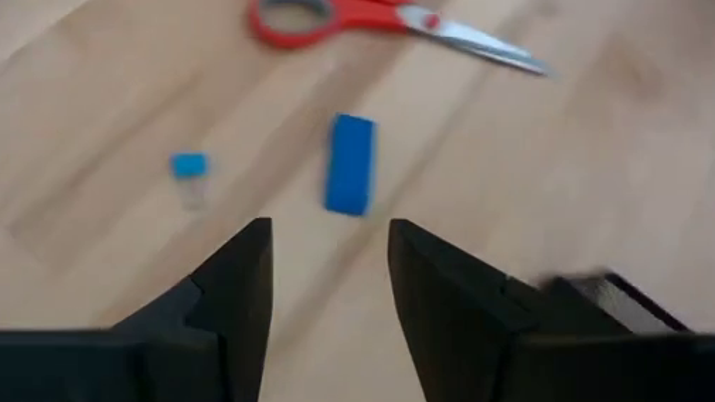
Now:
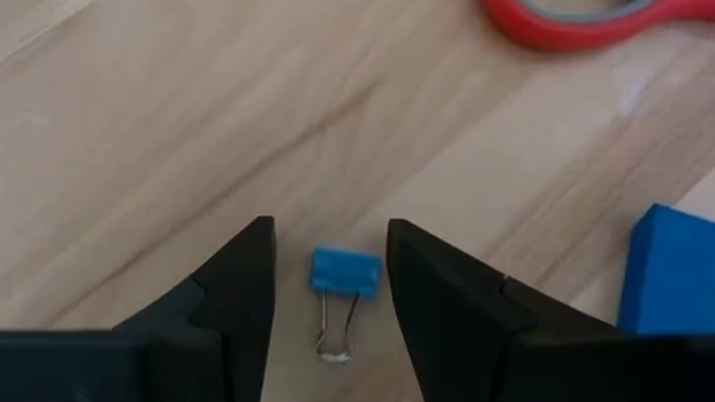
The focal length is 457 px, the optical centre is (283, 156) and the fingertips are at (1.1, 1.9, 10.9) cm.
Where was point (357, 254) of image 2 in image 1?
[194, 153]
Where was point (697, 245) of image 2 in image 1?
[355, 130]
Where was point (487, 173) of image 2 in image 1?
[261, 111]
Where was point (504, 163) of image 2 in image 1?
[269, 105]
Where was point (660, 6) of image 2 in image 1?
[333, 23]
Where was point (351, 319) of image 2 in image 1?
[198, 191]
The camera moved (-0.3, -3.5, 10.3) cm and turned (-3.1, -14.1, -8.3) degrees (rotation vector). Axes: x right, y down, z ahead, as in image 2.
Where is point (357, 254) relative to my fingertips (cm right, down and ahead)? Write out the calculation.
Same point in image 1: (194, 153)
Lens distortion: small
With the camera's turn undone = (194, 153) rotated by (3.1, 14.1, 8.3) degrees = (310, 124)
Parallax in y = 124 - 254 = -130 px
Pixels from centre = 124 - 156 = -32 px
Depth = (focal length · move down - pixels from centre · move ahead) / parallax = (457 · (-3.5) - (-32) · 10.3) / (-130) = (-1599.5 - (-329.6)) / (-130) = -1269.9 / (-130) = 9.8 cm
Right of the camera = (x - centre x) · depth / focal length = (357 - 283) · 9.8 / 457 = 1.6 cm
Down from the camera = (y - centre y) · depth / focal length = (254 - 156) · 9.8 / 457 = 2.1 cm
From the fingertips = (right, down, depth) - fingertips = (1.6, 2.1, 9.8) - (1.1, 1.9, 10.9) = (0.5, 0.2, -1.1) cm
Between the fingers? yes
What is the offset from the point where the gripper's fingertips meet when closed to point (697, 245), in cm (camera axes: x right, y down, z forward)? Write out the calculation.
Same point in image 1: (355, 130)
Lens distortion: small
With the camera's turn undone = (355, 130) rotated by (3.1, 14.1, 8.3) degrees = (483, 122)
Parallax in x = 483 - 697 = -214 px
Pixels from centre = 483 - 283 = 200 px
Depth = (focal length · move right - pixels from centre · move ahead) / parallax = (457 · (-0.3) - 200 · 10.3) / (-214) = (-137.1 - 2060) / (-214) = -2197.1 / (-214) = 10.3 cm
Right of the camera ≈ 9.5 cm
Down from the camera ≈ 2.0 cm
From the fingertips = (right, down, depth) - fingertips = (9.5, 2.0, 10.3) - (1.1, 1.9, 10.9) = (8.4, 0.1, -0.6) cm
Between the fingers? no
